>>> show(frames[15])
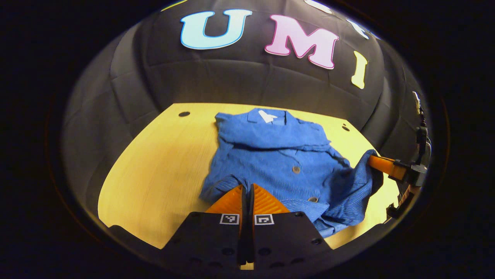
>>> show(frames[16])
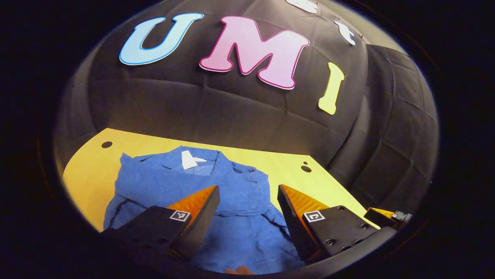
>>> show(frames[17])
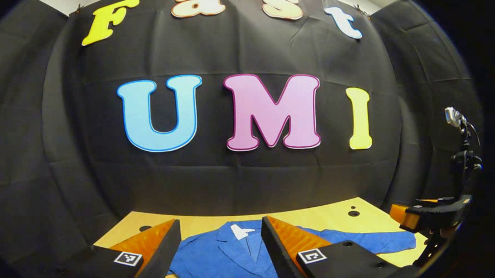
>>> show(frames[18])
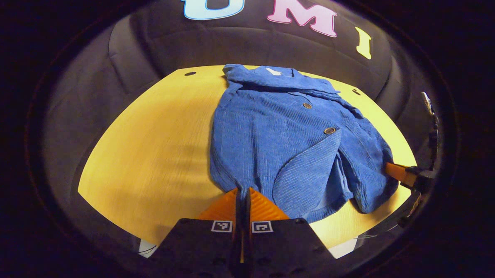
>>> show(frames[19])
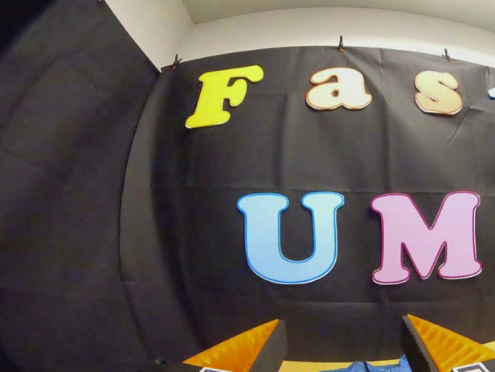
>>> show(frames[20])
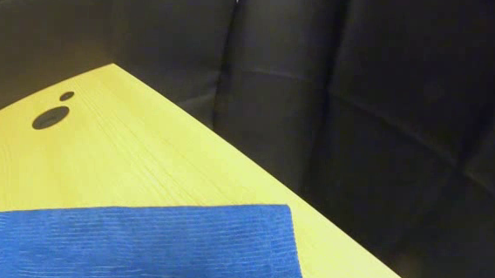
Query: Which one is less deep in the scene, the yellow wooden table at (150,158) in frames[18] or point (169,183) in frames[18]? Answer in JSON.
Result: {"result": "point (169,183) in frames[18]"}
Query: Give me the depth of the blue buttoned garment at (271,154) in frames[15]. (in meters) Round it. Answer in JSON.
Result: {"result_m": 0.31}
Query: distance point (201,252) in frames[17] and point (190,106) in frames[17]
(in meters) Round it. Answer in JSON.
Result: {"result_m": 0.57}
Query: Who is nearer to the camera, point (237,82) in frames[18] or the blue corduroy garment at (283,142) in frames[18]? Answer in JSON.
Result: {"result": "blue corduroy garment at (283,142) in frames[18]"}
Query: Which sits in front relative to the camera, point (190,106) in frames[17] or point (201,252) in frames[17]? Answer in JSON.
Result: {"result": "point (201,252) in frames[17]"}
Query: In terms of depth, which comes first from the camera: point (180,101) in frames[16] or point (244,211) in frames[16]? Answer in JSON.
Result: {"result": "point (244,211) in frames[16]"}
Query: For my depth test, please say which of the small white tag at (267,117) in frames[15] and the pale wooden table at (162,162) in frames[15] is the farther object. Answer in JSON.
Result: {"result": "small white tag"}
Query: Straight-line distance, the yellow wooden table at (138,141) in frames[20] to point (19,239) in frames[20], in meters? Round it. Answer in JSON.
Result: {"result_m": 0.15}
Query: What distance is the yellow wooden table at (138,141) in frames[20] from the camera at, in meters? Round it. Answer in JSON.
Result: {"result_m": 0.25}
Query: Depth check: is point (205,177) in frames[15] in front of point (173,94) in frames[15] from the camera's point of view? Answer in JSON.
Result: {"result": true}
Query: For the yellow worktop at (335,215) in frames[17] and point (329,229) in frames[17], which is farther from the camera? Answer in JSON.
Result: {"result": "yellow worktop at (335,215) in frames[17]"}
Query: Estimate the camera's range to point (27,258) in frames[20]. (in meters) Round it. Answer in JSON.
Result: {"result_m": 0.14}
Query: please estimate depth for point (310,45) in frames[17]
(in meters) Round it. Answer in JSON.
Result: {"result_m": 0.65}
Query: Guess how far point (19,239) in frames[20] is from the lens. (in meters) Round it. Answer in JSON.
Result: {"result_m": 0.15}
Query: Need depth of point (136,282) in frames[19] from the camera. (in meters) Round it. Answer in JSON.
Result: {"result_m": 0.81}
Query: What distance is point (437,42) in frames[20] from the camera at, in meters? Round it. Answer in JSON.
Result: {"result_m": 0.38}
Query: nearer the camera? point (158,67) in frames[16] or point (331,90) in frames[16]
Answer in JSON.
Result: {"result": "point (158,67) in frames[16]"}
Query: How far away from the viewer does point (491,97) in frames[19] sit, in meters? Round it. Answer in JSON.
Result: {"result_m": 0.67}
